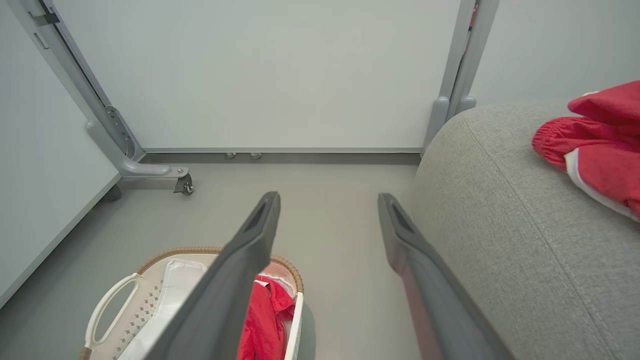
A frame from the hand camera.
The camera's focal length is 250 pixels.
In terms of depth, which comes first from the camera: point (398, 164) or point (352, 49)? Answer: Point (352, 49).
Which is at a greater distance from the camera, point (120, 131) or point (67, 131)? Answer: Point (120, 131).
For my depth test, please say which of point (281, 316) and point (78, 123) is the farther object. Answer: Point (78, 123).
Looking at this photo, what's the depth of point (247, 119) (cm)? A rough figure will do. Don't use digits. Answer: Seventy-two centimetres.
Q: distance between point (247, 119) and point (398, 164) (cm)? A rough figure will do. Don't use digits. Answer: Forty-nine centimetres.
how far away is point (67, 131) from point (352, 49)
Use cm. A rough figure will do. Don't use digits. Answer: Seventy-two centimetres.
